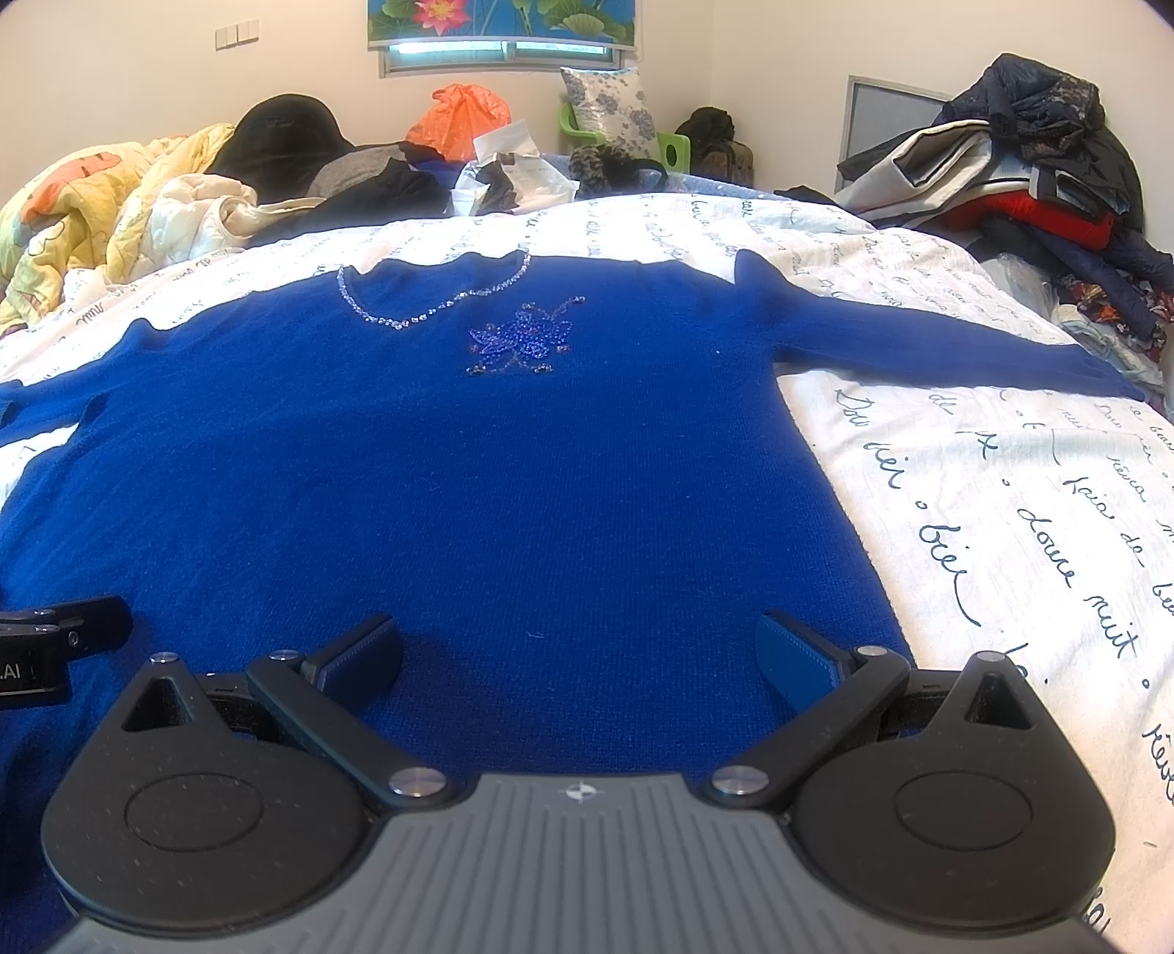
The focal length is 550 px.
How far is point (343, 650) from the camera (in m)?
0.098
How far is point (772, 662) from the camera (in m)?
0.128
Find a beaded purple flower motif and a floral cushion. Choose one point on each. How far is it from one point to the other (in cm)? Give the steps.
Beaded purple flower motif: at (522, 342), depth ≈ 29.7 cm
Floral cushion: at (613, 107), depth ≈ 194.8 cm
Difference in the image plane ≈ 158.4 cm
Depth difference = 194.8 − 29.7 = 165.1 cm
Distance = √(difference in the image plane² + depth difference²) = √(158.4² + 165.1²) = 228.8 cm
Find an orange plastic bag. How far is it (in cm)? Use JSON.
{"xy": [459, 114], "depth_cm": 122.7}
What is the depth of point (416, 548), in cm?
17.1
